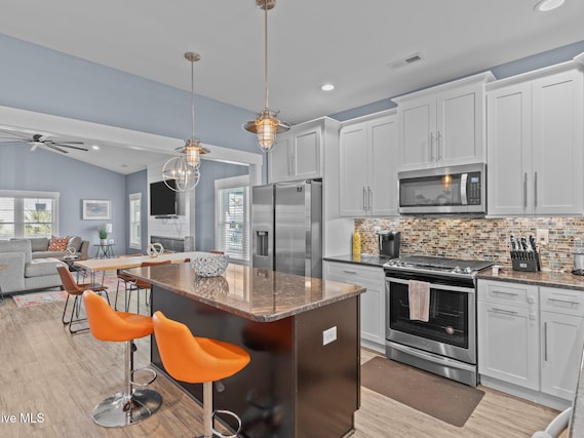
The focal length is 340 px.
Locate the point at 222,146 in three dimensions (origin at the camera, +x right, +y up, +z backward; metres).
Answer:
(-0.88, 0.91, -4.19)

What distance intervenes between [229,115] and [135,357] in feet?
9.79

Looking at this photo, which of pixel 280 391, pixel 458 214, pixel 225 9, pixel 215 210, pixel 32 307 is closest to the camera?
pixel 280 391

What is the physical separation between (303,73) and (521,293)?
275cm

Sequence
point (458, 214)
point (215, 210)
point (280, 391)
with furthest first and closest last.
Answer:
point (215, 210) → point (458, 214) → point (280, 391)

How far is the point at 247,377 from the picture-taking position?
2129 millimetres

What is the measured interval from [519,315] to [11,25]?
4.52m

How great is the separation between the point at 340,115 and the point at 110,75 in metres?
2.83

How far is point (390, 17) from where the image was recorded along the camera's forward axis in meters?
2.53

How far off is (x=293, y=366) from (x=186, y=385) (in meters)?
1.34

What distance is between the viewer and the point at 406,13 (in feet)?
8.12

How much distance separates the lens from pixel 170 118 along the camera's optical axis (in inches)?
146

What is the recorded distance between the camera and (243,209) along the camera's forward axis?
627cm

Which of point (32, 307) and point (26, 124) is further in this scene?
point (32, 307)

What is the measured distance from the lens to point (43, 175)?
9.22 metres

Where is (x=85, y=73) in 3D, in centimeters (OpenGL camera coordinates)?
(-193, 137, -308)

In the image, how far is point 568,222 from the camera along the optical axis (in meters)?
2.93

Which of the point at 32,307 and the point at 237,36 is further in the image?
the point at 32,307

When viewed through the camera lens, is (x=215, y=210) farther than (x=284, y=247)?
Yes

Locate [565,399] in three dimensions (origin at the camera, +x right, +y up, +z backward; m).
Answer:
(1.97, -1.30, -2.51)

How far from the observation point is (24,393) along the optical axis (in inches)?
102

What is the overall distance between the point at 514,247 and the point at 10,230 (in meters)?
11.1

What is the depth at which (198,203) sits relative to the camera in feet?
24.0
